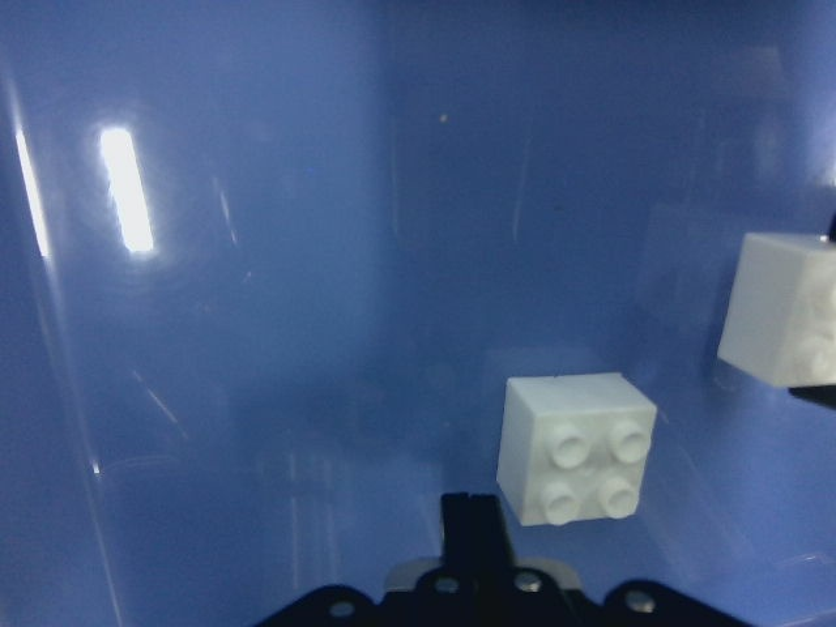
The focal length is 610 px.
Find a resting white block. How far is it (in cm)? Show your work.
Location: (779, 332)
Endpoints: (777, 234), (777, 385)
Size in the image = 385 - 234 = 151 px
Real size ≈ 3.5 cm
Distance = focal length × real size / size in the image = 610 × 3.5 / 151 = 14.1 cm
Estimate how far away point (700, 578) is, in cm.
20.1
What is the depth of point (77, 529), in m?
0.15
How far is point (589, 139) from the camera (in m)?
0.14
